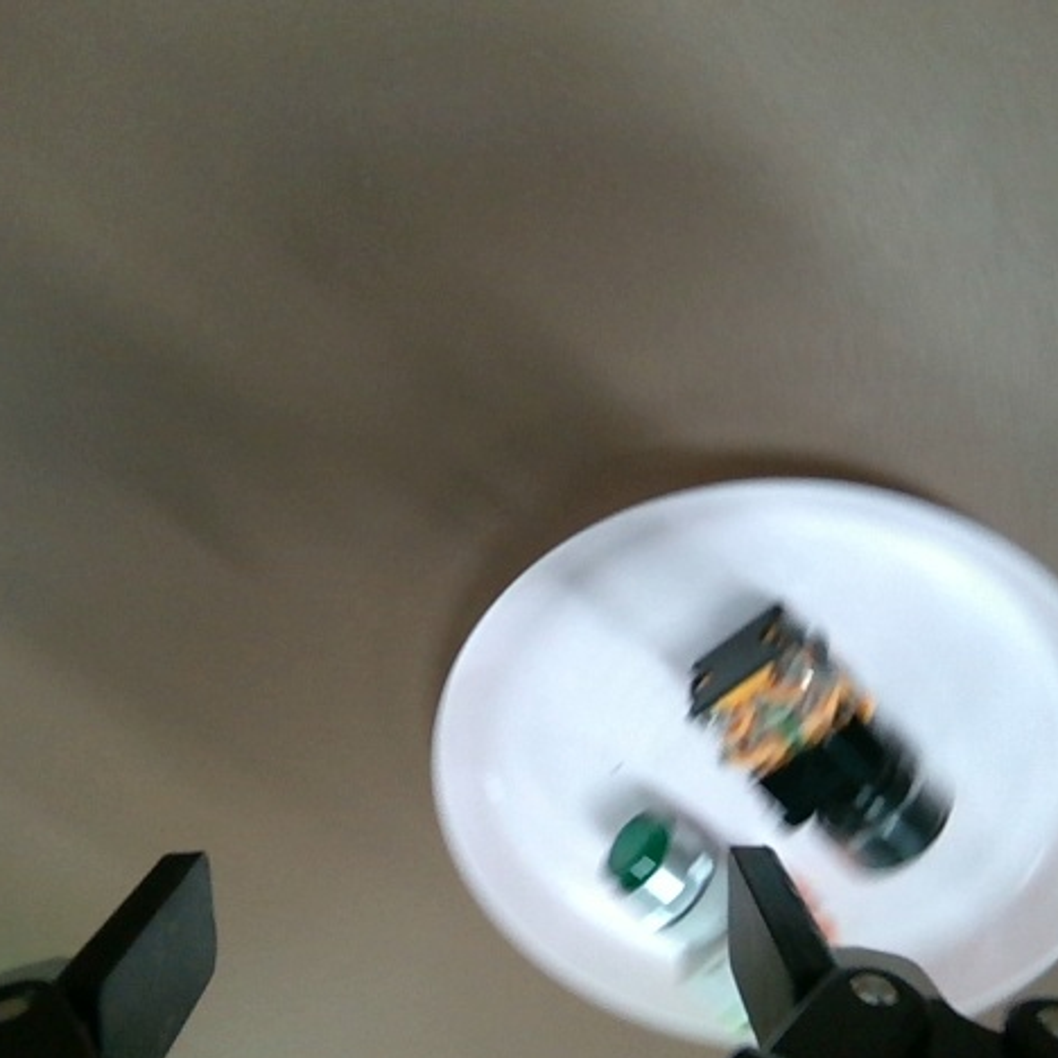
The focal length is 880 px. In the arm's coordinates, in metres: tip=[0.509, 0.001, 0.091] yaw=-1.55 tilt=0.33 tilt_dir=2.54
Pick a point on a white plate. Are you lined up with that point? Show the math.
White plate: at (545, 679)
Going straight down, the gripper lands at: (547, 644)
Offset right in the image ≈ -0.001 m
Offset up in the image ≈ -0.012 m
Image right, in the arm's axes = (cos(yaw), sin(yaw)) = (cos(-1.55), sin(-1.55)) = (0.021, -1.000)
Image up, in the arm's axes = (-sin(yaw), cos(yaw)) = (1.000, 0.021)
Move = offset right * image right + offset up * image up = -0.001 * (0.021, -1.000) + (-0.012) * (1.000, 0.021) = (-0.012, 0.001) m
Goal = tip + move = (0.509, 0.001) + (-0.012, 0.001) = (0.497, 0.002) m
Distance to move = sqrt((-0.012)^2 + 0.001^2) = 0.012 m
Lined up (within 0.02 m)? 0.012 < 0.02, so yes
